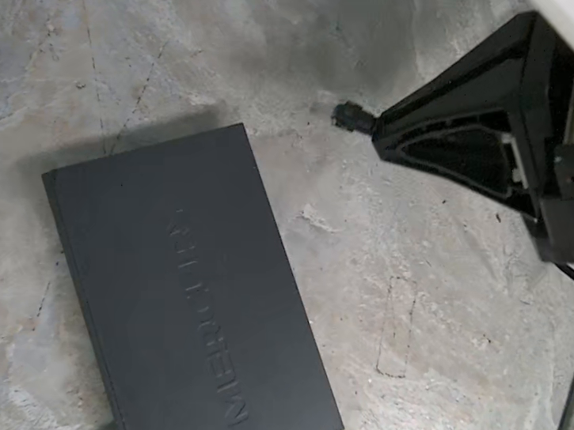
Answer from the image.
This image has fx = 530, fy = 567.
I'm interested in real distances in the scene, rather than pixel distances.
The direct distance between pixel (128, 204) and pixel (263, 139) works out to 4 inches.
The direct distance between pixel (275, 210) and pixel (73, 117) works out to 5 inches.
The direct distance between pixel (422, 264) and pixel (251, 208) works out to 5 inches.
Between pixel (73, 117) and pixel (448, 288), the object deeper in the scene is pixel (448, 288).
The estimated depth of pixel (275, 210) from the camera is 12 inches.
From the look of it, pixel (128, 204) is 10 inches from the camera.
